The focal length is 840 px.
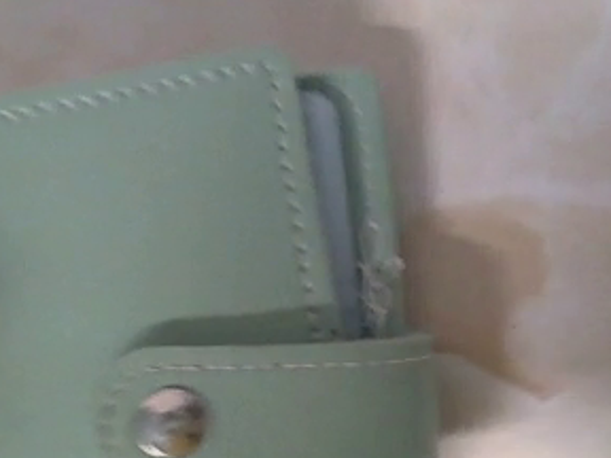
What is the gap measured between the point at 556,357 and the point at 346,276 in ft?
0.11

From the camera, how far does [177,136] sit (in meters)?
0.12

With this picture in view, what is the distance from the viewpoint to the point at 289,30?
0.15m

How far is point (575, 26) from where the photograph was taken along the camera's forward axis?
120 millimetres

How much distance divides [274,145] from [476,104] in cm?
3.3

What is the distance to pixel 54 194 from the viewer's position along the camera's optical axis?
122 millimetres

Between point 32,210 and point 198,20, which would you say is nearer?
point 32,210

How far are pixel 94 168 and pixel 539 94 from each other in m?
0.07

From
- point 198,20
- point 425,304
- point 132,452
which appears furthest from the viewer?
point 198,20

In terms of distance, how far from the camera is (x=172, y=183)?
0.12 meters

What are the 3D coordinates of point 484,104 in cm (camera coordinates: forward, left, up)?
(12.7, -2.7, 1.8)

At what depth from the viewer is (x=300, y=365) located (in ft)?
0.36

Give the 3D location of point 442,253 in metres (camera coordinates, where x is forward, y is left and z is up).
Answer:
(0.132, -0.022, -0.004)

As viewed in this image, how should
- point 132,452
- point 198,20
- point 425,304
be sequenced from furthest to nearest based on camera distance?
point 198,20 > point 425,304 > point 132,452

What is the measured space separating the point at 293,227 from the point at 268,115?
0.02 meters

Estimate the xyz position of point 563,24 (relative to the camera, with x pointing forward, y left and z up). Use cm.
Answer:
(12.1, -3.7, 2.9)

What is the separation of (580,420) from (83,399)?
7.2 cm

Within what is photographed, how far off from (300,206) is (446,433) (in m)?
0.04

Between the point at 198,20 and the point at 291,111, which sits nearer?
the point at 291,111

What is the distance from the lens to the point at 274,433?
4.34 inches

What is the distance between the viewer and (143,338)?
119 mm

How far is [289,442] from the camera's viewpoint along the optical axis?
11.0cm

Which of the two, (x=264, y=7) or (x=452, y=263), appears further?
(x=264, y=7)
